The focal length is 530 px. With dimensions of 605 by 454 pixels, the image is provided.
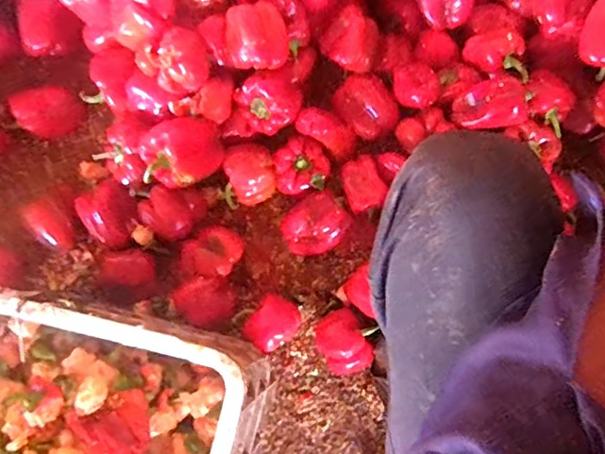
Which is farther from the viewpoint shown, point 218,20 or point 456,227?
point 218,20

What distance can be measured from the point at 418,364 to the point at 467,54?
555mm

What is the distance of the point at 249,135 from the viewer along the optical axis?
0.766 meters

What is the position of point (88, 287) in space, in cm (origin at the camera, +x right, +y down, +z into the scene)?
(-30.6, 8.8, 80.8)

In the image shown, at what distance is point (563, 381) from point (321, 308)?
53.9 cm

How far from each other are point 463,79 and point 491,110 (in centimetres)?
5.9

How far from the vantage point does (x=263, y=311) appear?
73.2 cm

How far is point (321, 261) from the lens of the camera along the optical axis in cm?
79.3

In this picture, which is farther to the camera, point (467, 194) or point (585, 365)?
point (467, 194)

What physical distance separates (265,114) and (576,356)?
55.5 cm

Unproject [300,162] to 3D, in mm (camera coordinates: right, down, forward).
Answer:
(1, -91, 753)

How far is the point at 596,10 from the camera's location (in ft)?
2.170

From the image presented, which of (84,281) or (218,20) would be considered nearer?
(218,20)

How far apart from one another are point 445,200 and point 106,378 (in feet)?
1.648

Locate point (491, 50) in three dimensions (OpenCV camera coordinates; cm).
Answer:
(26.6, -24.6, 70.9)

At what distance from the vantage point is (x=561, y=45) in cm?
69.5

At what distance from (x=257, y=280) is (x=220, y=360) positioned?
1.027 ft

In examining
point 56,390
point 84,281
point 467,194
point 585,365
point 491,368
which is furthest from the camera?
point 84,281

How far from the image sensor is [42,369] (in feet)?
2.160

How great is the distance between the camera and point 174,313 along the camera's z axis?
2.473 ft

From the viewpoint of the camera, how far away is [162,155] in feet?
2.308

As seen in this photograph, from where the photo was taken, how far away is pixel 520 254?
30.4cm

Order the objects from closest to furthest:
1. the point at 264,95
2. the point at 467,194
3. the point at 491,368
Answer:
the point at 491,368 < the point at 467,194 < the point at 264,95
